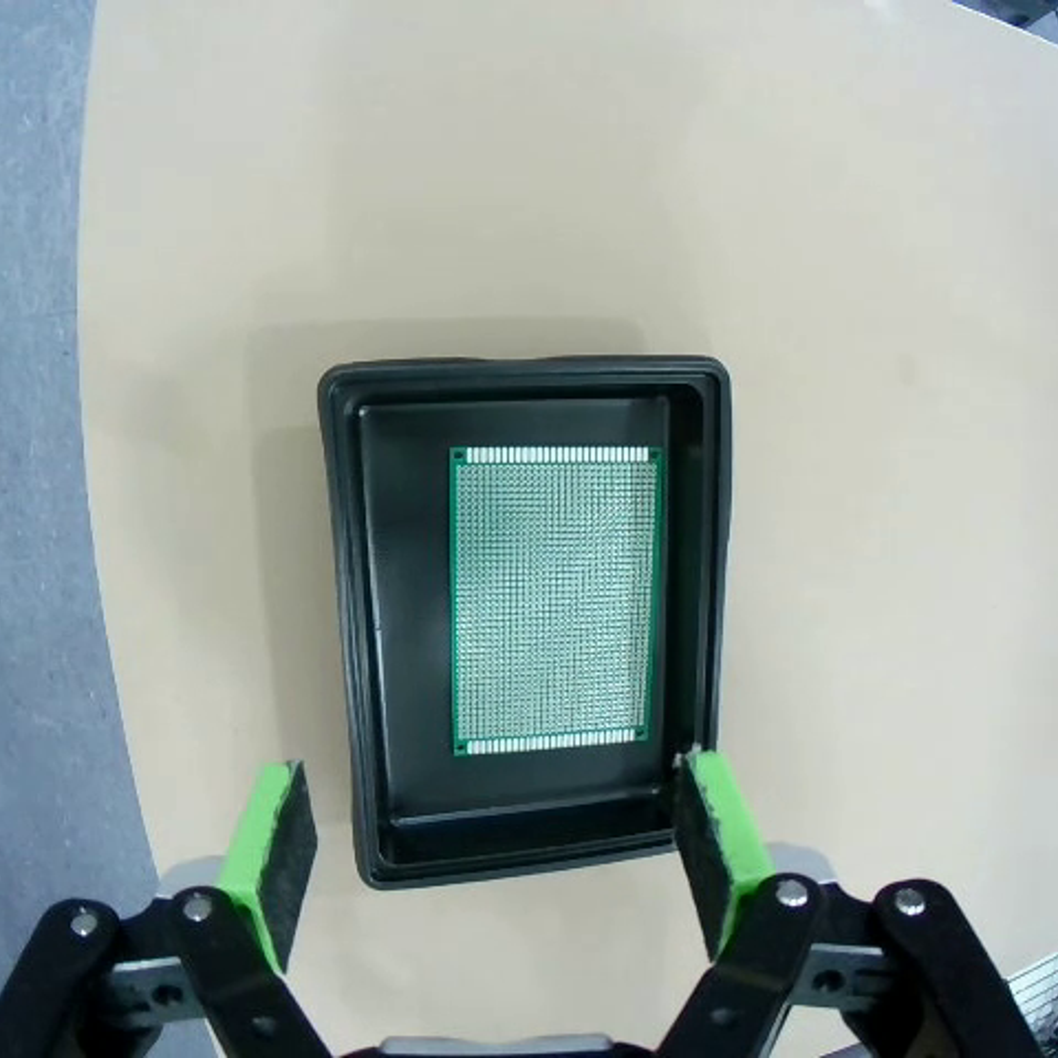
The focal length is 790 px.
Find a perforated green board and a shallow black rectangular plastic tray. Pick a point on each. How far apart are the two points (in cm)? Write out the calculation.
Perforated green board: pixel (554, 527), depth ~ 29.1 cm
Shallow black rectangular plastic tray: pixel (437, 816), depth ~ 30.6 cm
Difference in the image plane ~ 12.4 cm
Depth difference = 30.6 - 29.1 = 1.5 cm
Distance = sqrt(difference in the image plane**2 + depth difference**2) = sqrt(12.4**2 + 1.5**2) = 12.5 cm
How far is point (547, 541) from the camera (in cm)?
29.2
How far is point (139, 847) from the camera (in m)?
1.211
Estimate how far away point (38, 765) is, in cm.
115.3
